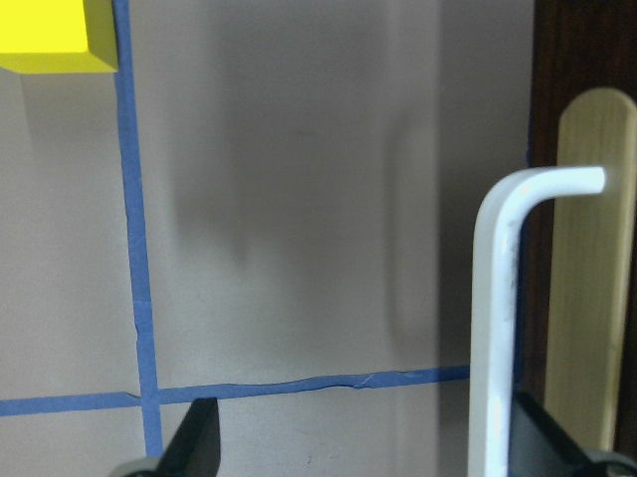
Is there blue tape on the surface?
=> Yes, there is.
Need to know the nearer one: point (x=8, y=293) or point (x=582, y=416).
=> point (x=582, y=416)
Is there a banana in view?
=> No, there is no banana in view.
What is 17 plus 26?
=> 17 plus 26 is 43.
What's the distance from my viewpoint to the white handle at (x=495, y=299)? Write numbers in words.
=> fourteen centimetres
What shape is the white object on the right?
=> It is a rounded bar with a bend at its top.
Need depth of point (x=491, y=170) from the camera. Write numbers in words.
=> twenty-nine centimetres
